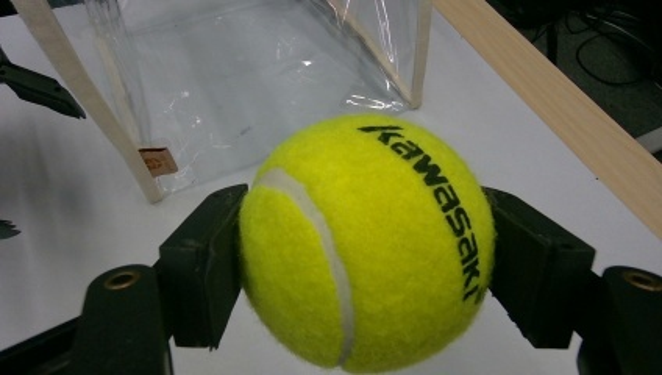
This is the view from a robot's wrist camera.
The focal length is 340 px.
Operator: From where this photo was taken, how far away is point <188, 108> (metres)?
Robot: 0.308 m
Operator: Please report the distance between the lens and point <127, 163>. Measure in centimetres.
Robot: 21.6 cm
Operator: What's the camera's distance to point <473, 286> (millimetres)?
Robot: 59 mm
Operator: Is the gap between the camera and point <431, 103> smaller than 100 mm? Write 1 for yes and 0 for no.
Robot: 0
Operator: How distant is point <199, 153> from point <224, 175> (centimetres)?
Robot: 3.2 cm
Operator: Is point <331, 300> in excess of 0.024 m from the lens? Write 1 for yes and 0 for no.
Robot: 1
